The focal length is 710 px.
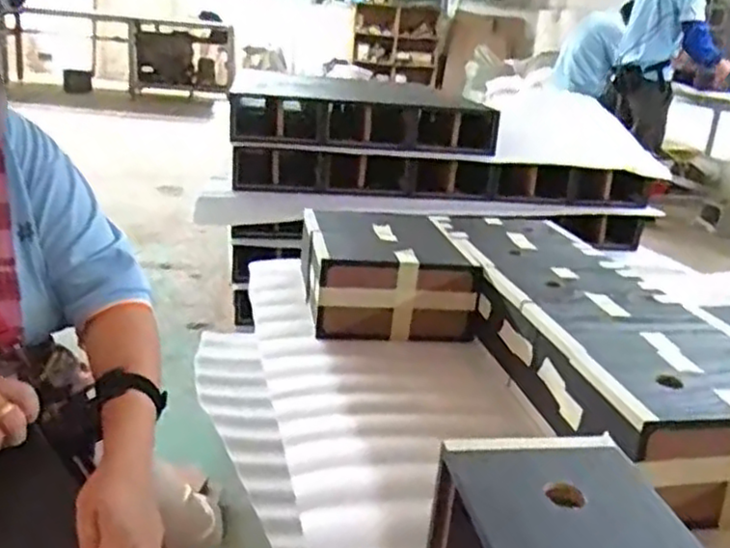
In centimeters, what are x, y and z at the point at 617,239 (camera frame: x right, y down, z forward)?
(68.6, -9.3, 189.8)

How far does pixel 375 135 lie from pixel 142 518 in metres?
1.323

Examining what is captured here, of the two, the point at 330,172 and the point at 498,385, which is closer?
the point at 498,385

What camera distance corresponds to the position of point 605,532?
1.425ft

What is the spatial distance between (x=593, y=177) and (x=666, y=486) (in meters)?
1.346

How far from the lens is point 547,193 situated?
1.816 m

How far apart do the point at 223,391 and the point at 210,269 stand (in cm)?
156.5

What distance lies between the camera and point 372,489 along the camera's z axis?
2.062 ft

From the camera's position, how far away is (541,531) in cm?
43.0

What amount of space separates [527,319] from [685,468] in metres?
0.256

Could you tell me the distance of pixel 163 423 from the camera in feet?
5.292

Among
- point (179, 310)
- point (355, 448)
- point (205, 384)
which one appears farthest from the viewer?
point (179, 310)

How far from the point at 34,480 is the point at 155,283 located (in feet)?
6.148

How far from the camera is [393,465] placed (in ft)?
2.187

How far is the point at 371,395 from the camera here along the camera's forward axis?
0.800 m

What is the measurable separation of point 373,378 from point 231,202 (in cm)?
96.5

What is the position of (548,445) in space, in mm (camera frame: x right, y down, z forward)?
(137, 128, 523)

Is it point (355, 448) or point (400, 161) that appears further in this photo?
point (400, 161)

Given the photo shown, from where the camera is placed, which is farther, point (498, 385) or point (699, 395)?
point (498, 385)

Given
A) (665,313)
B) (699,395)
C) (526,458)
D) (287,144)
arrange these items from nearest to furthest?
1. (526,458)
2. (699,395)
3. (665,313)
4. (287,144)

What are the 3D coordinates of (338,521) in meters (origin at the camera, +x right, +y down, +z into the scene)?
(-0.022, 0.208, 0.599)

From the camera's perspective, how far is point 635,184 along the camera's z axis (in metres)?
1.906

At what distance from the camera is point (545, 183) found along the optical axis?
182.5 centimetres
